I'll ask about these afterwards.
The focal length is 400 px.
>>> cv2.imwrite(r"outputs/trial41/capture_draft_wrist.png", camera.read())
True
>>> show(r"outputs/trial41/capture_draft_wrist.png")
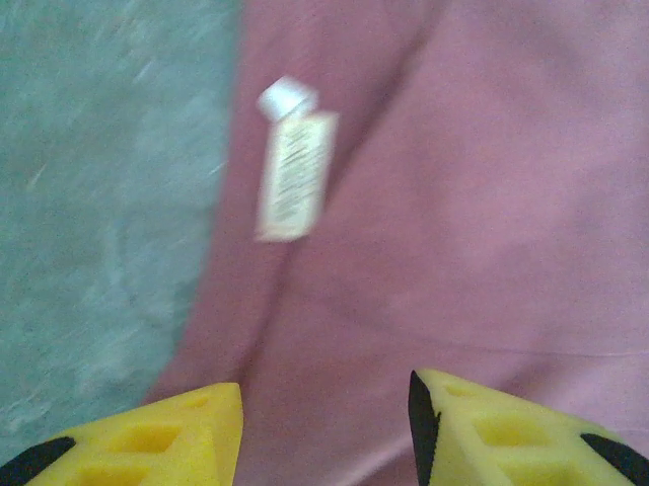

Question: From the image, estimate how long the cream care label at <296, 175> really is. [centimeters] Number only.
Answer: 4.2

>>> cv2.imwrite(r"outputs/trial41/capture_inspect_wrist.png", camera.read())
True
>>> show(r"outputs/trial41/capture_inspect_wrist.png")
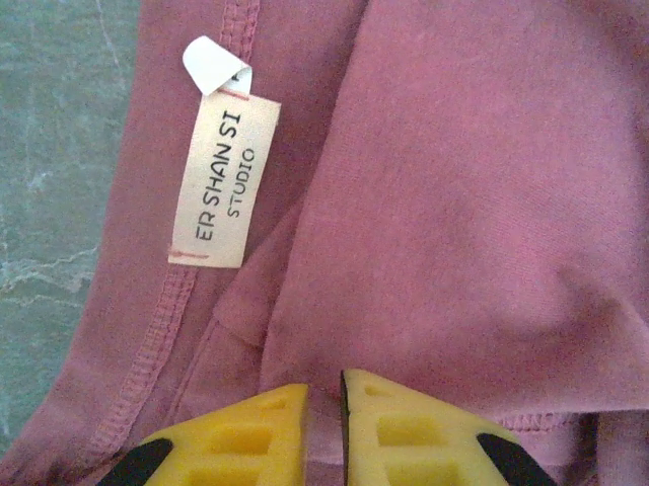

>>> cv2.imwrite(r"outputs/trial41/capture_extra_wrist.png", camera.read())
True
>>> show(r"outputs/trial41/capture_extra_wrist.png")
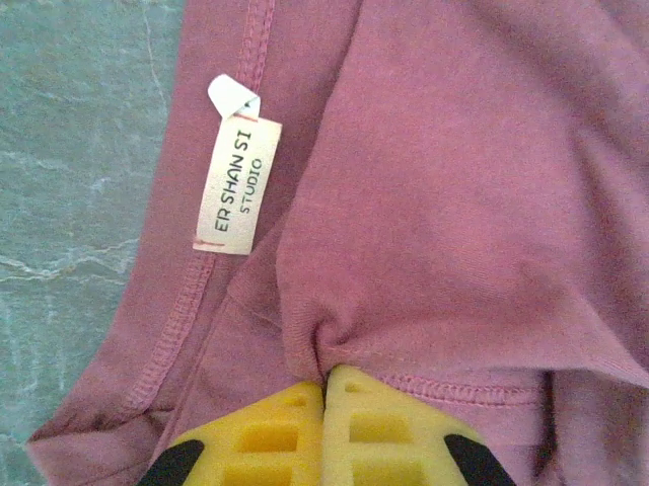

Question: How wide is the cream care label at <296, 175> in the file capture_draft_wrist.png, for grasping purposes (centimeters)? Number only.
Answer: 2.0

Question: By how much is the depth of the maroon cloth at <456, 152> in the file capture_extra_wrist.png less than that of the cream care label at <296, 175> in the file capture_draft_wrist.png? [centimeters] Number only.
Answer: 2.1

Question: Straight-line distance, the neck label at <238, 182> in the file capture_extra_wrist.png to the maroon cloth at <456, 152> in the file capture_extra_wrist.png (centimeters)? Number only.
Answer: 6.1

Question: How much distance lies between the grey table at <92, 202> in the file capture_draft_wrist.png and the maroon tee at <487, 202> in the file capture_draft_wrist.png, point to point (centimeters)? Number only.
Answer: 13.1

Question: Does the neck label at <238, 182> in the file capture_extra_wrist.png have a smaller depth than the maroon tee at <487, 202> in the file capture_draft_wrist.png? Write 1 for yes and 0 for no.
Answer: 1

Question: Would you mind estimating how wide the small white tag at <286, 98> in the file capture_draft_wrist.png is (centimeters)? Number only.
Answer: 1.7

